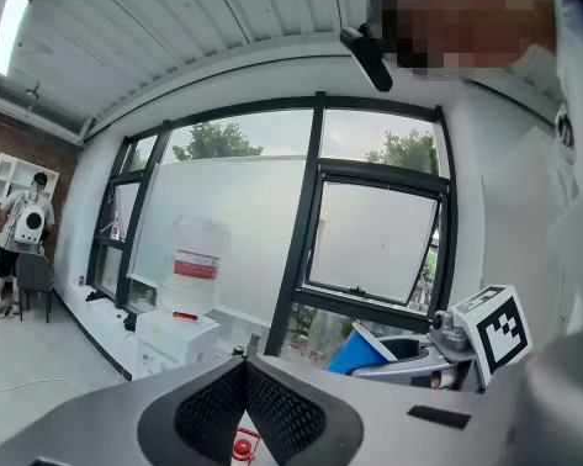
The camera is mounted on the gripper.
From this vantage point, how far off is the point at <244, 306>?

1.19 metres

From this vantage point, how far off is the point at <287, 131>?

1.48 metres

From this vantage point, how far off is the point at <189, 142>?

1.71 metres

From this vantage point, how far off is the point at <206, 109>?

1.65 metres

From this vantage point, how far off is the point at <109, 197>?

1.77 metres

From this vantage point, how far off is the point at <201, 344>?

0.62 metres

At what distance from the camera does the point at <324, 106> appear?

1.37 metres

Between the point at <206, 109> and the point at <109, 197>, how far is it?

1.74 metres

